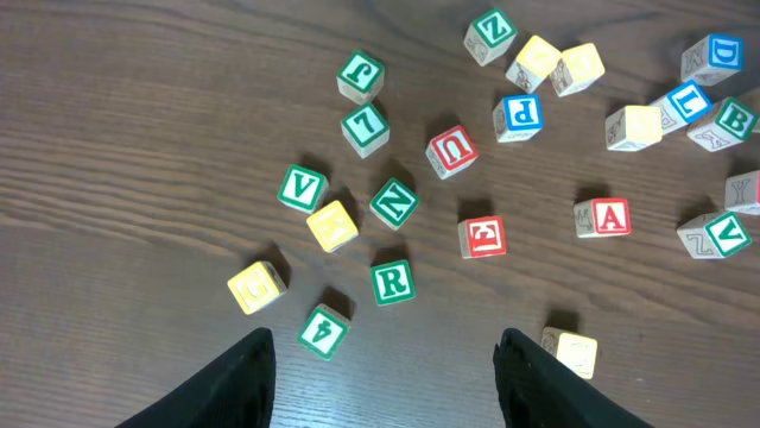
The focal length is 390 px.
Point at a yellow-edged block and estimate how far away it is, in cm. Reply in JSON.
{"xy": [330, 224], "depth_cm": 30.0}
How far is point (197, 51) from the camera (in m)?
0.35
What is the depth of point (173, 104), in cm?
34.2
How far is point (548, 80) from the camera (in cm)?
35.4
